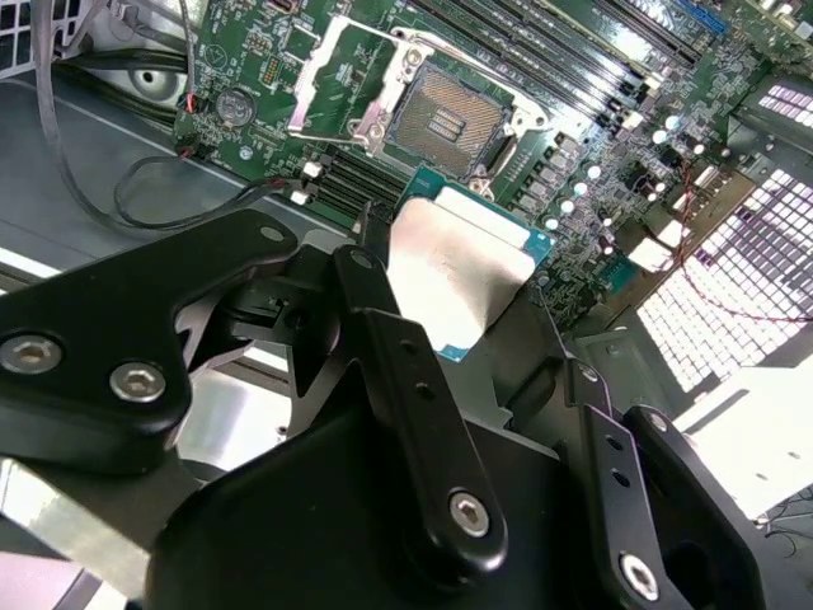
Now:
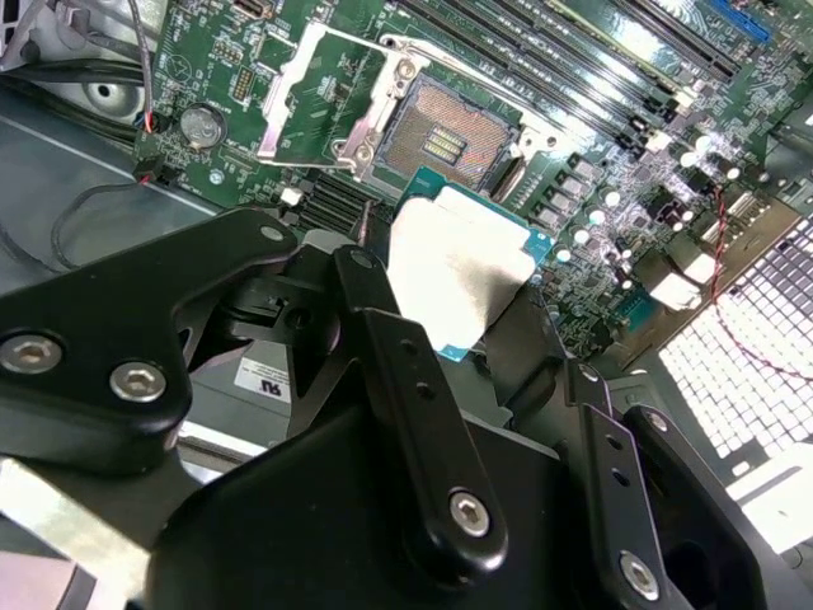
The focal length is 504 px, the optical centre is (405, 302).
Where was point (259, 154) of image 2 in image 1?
[289, 128]
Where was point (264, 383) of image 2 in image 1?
hidden
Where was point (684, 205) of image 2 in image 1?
[656, 177]
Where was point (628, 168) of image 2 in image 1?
[607, 145]
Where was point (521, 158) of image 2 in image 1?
[513, 136]
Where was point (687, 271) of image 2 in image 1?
[660, 236]
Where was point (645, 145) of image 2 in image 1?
[621, 124]
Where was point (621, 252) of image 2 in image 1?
[603, 220]
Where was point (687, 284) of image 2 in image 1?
[661, 248]
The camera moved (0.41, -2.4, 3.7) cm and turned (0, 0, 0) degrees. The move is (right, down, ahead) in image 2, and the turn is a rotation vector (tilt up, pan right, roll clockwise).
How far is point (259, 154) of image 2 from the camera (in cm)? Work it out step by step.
Match in image 1: (289, 128)
Lens distortion: small
With the camera's turn undone = (289, 128) rotated by (0, 0, 0) degrees = (289, 128)
Parallax in x = 289 - 259 = 30 px
Pixels from centre = 289 - 405 = -116 px
Depth = (focal length * move right - pixels from centre * move ahead) / parallax = (504 * 0.41 - (-116) * 3.7) / 30 = (206.64 - (-429.2)) / 30 = 635.84 / 30 = 21.2 cm
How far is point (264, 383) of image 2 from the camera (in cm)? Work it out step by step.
Match in image 1: hidden, so can't triangulate
Depth by eye: about 20.8 cm
